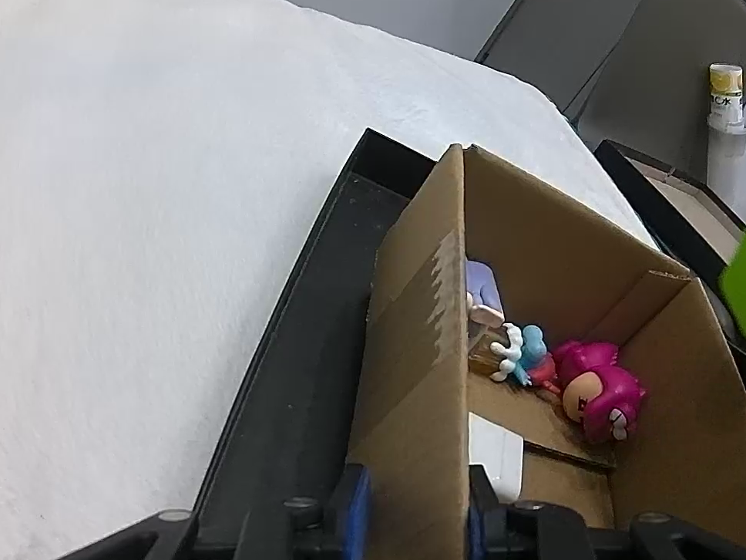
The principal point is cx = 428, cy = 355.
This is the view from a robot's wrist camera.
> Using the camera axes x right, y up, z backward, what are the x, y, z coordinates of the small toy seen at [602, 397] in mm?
[91, -27, -276]
